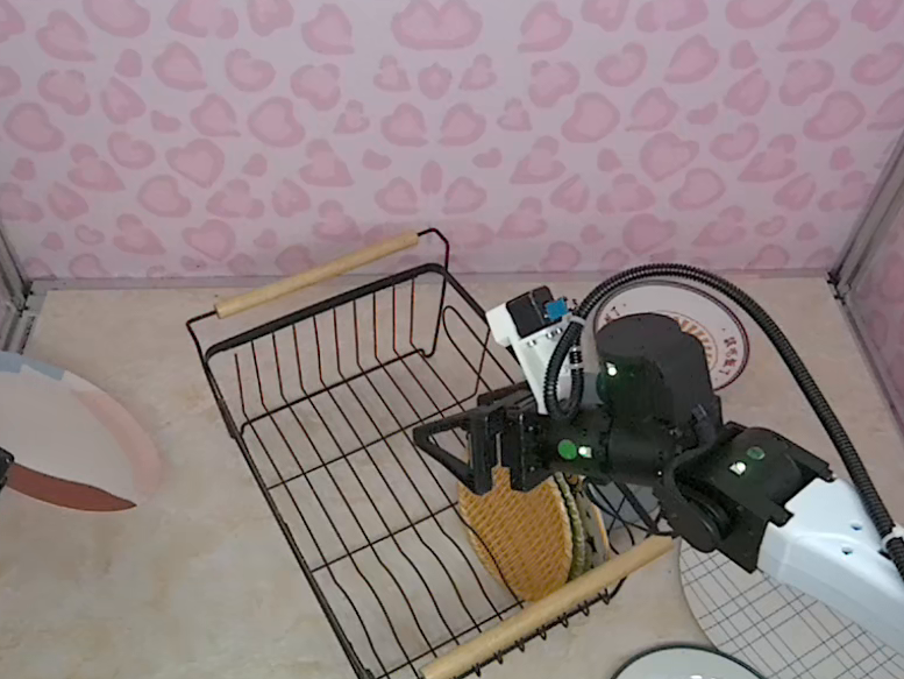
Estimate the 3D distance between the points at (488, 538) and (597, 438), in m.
0.337
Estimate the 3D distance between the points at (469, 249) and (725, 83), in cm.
38.7
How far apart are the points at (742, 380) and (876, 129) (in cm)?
34.9
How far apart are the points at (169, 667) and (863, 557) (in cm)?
66.1
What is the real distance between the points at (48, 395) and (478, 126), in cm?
60.3
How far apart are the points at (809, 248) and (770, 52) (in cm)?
34.1
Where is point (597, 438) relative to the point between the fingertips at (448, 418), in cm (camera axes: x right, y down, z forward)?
10.2, 0.7, -10.2
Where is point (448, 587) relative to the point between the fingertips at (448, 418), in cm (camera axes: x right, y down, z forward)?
1.2, 18.8, 16.3
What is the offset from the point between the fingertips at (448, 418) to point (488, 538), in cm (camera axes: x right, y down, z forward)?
5.7, 14.5, 20.2
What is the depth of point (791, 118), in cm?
107.5
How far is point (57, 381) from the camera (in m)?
0.988
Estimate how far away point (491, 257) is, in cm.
124.3
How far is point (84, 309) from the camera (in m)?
1.212
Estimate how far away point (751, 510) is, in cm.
53.0
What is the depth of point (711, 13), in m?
0.975
